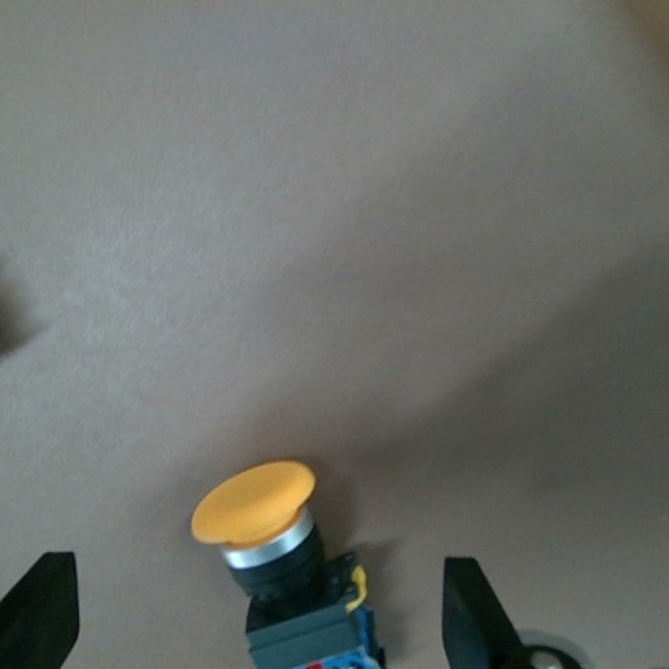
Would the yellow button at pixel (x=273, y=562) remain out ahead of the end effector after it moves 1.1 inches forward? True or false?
false
